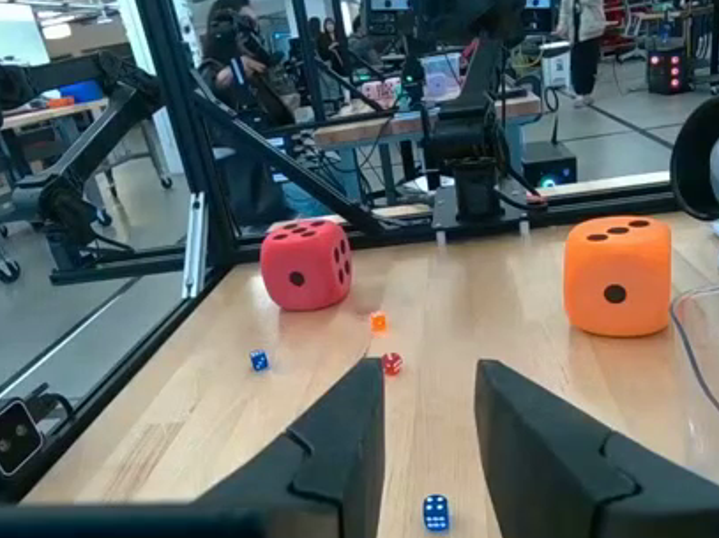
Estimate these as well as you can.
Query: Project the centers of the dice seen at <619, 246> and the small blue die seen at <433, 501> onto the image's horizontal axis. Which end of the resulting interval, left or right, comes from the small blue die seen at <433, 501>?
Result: left
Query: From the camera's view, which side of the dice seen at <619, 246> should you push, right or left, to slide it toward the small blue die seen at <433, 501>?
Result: right
